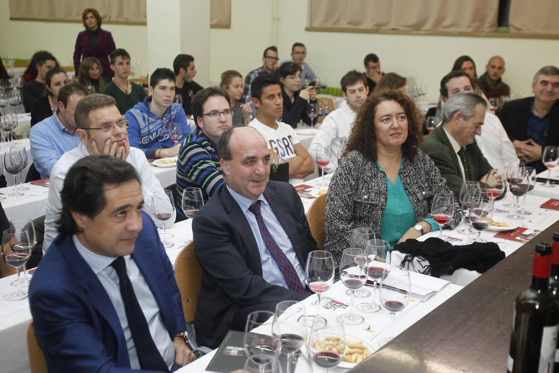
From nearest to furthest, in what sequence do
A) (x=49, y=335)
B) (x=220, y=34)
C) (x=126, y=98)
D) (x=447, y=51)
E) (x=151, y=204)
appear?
(x=49, y=335), (x=151, y=204), (x=126, y=98), (x=447, y=51), (x=220, y=34)

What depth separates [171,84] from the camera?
4.73 meters

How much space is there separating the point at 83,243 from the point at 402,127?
1.82 metres

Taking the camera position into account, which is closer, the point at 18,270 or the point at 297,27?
the point at 18,270

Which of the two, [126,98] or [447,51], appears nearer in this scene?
[126,98]

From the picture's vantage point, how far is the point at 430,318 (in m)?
1.22

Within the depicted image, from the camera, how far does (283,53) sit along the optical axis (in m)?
9.59

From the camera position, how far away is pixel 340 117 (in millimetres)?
4738

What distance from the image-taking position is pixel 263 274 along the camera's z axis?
2277mm

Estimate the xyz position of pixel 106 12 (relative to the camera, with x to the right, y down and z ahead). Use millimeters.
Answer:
(-3399, -3424, 10484)

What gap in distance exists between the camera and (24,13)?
11.6 m

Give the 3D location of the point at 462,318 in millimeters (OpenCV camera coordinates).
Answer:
(424, 307, 1235)

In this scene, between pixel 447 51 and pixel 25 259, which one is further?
pixel 447 51

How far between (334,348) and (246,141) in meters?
1.18

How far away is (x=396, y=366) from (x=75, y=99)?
3.35 metres

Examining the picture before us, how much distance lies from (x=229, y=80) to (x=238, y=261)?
419cm

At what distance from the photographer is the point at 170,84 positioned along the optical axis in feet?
15.5

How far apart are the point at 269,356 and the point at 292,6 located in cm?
879

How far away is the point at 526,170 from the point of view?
2914mm

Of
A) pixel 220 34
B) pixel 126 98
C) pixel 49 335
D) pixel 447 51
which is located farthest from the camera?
pixel 220 34

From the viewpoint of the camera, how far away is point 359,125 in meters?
2.92

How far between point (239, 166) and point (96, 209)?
2.68 feet

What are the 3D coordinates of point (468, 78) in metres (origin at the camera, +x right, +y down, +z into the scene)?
(1.69, -0.96, 4.76)
